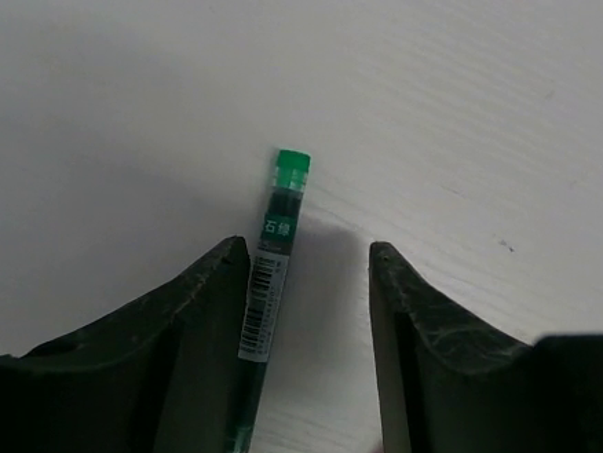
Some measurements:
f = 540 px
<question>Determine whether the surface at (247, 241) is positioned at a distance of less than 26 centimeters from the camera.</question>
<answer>Yes</answer>
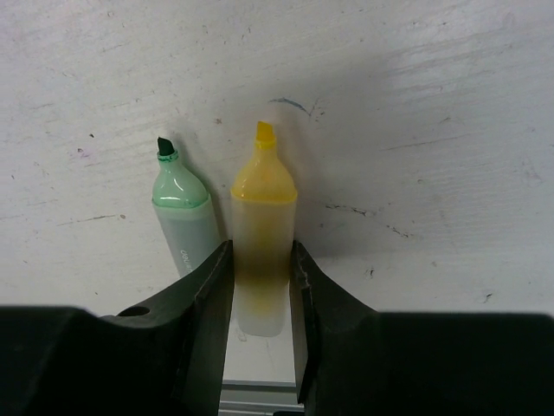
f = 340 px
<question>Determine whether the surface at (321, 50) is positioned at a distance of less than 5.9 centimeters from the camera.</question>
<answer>No</answer>
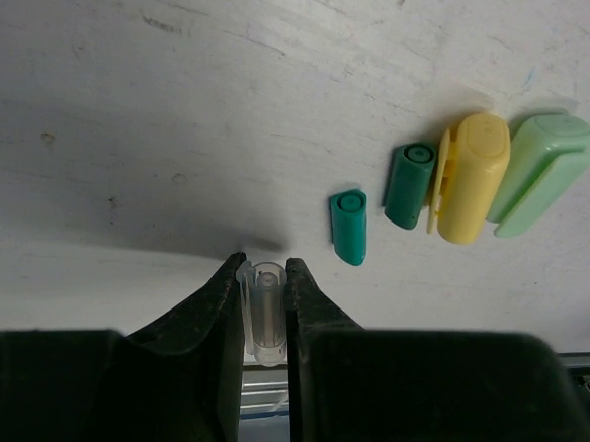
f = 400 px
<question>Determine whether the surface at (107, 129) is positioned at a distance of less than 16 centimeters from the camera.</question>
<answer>Yes</answer>
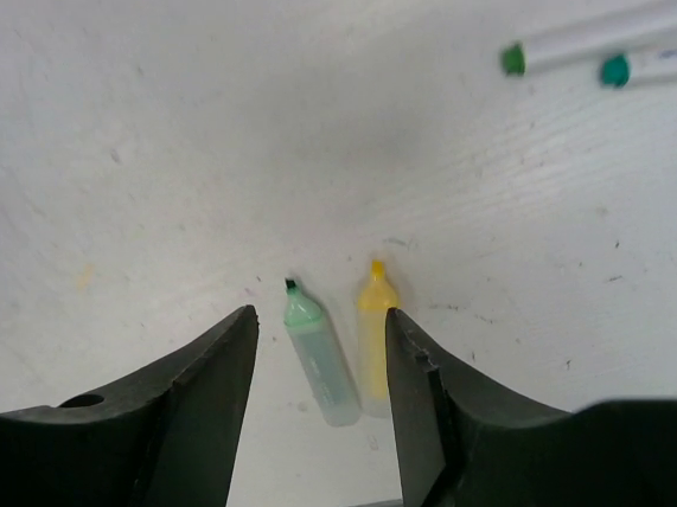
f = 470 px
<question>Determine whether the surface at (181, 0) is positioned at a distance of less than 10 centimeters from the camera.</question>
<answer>No</answer>
